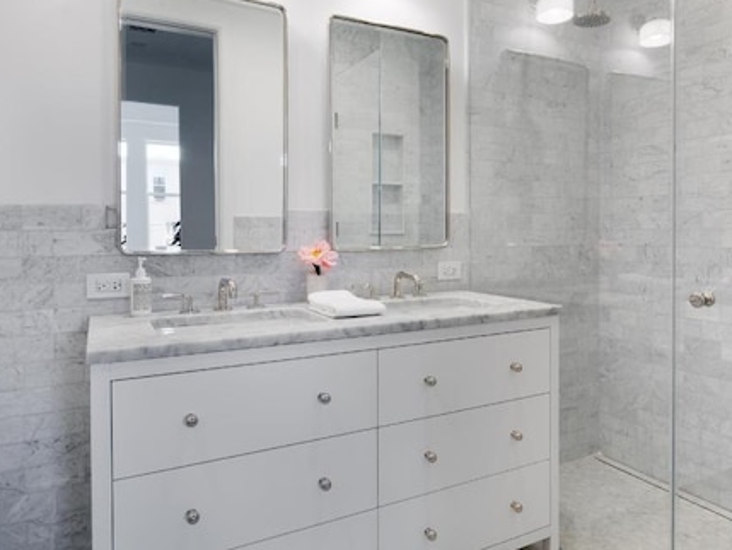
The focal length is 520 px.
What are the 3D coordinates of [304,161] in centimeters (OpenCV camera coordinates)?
(-25, -47, 216)

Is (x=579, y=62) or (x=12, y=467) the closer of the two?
(x=12, y=467)

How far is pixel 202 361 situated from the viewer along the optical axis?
143 cm

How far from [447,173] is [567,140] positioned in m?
0.56

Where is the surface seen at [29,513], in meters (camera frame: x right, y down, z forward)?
(-1.12, 0.79, 1.81)

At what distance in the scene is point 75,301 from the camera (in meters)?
1.82

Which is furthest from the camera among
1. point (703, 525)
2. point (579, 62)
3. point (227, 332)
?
point (579, 62)

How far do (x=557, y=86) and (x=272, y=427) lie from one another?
1894 millimetres

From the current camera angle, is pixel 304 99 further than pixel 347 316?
Yes

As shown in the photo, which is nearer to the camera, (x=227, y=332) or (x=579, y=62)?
(x=227, y=332)

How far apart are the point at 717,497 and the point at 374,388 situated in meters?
1.38

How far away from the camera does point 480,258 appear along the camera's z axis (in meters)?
2.54

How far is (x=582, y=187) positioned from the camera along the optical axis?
88.3 inches

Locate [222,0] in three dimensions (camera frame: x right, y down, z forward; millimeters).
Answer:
(-540, -1037, 1960)

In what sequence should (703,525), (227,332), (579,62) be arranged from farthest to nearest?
1. (579,62)
2. (703,525)
3. (227,332)

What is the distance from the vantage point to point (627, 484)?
209 centimetres

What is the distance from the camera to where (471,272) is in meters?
2.56

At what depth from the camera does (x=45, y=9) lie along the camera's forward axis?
1.74 m

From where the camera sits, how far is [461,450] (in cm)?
183

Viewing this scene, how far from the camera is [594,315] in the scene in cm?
220

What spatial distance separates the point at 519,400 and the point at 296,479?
0.88m

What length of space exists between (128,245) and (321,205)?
753mm

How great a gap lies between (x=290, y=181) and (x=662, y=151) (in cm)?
144
